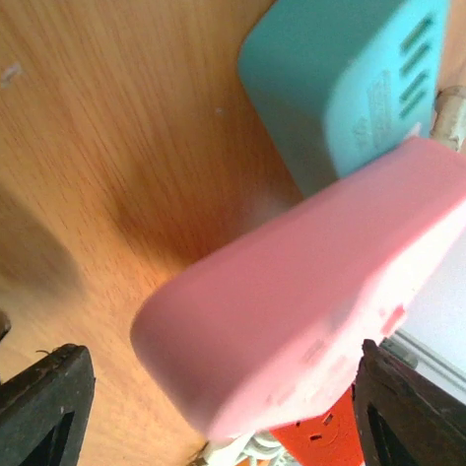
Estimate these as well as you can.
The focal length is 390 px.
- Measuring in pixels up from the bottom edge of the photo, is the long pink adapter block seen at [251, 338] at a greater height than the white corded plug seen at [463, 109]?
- No.
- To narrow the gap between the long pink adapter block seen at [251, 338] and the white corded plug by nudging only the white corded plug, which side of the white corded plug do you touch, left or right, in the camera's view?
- Right.
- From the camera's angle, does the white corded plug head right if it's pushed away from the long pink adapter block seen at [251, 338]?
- Yes.
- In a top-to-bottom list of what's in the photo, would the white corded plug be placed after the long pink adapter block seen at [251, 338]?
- No.
